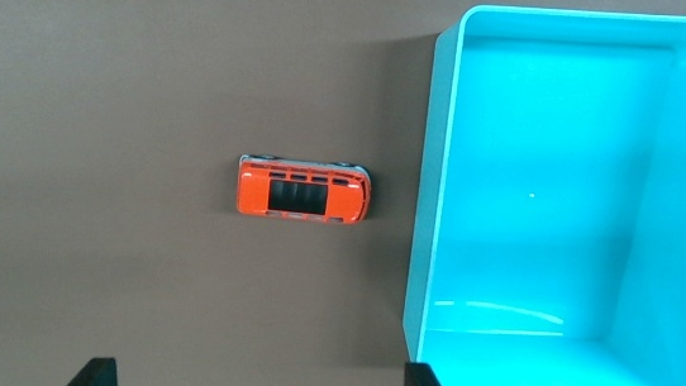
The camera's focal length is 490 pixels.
I need to center on the bus near x=305, y=191. Shift left or right?
Answer:
Right, I think.
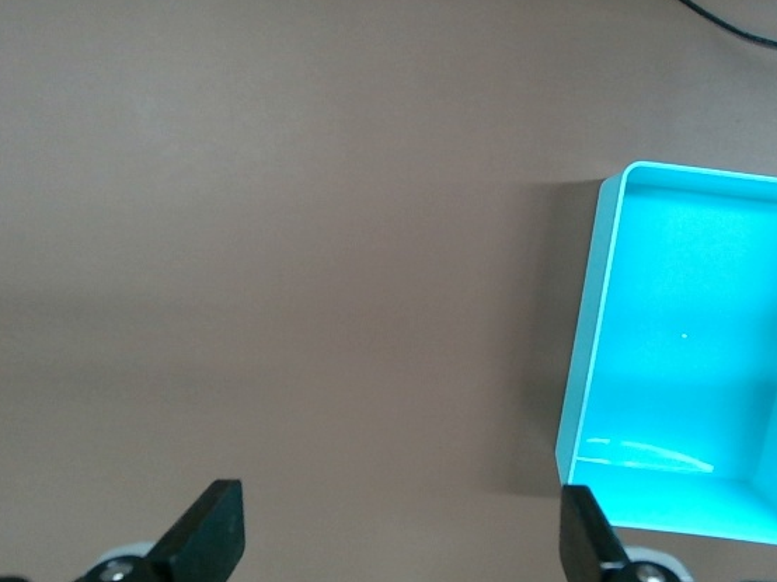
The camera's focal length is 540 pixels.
I need to center on the blue box near x=585, y=380. Shift left or right?
Answer:
Right, I think.
